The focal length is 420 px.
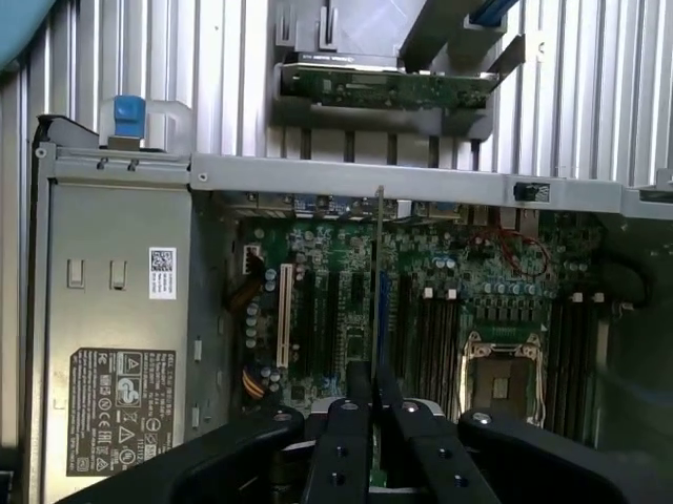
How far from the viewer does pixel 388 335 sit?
1.193 feet

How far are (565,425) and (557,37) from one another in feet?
1.21

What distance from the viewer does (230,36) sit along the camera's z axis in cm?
36.2

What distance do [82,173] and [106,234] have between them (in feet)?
0.10

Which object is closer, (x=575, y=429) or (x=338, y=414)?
(x=338, y=414)

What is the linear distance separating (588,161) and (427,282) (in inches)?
8.01

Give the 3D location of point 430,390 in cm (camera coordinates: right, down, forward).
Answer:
(8.4, 11.8, 36.6)

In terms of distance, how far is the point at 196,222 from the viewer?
0.700ft

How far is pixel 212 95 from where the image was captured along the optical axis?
0.36m

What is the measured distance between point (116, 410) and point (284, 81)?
0.819 feet

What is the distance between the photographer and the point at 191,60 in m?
0.36

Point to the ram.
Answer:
[379, 273]

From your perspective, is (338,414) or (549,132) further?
(549,132)

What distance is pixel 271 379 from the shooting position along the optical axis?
0.35m

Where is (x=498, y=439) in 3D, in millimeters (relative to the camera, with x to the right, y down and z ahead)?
(37, 42, 93)

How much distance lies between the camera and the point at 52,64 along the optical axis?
13.71 inches

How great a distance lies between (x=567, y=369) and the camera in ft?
1.24
